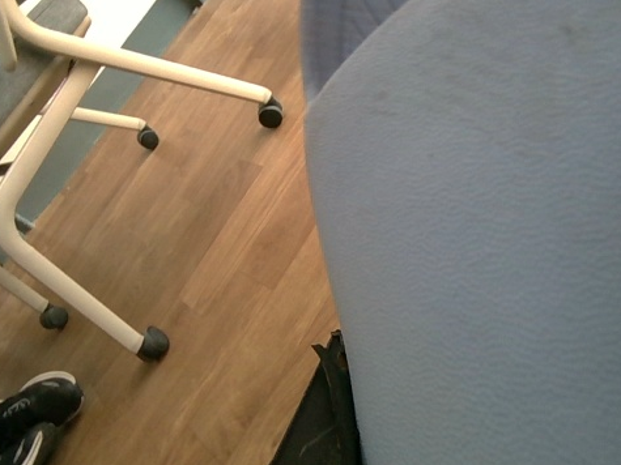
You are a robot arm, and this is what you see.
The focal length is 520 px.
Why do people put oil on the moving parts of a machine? Oil reduces friction, so the parts move smoothly and wear out more slowly.
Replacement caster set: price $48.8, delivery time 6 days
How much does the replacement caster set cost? $48.8
Please estimate how far the point at x=102, y=248 lies from the point at x=230, y=214. Answer in mm. Just the number. 404
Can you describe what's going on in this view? The camera looks down at an angle toward a wood-look floor. A large light blue-grey padded surface fills the right side, while cream-coloured legs on black casters stand at the left. Dark shoes peek in at the lower left, and something black and ragged-edged shows at the bottom.
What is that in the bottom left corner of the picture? It's a pair of dark shoes with some white on them.
distance the point at x=337, y=412 and the point at x=54, y=46
Answer in mm. Just the number. 700
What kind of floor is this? Brown wood-look planks
Are the camera and the point at x=86, y=304 separated by more than 400 millimeters? yes
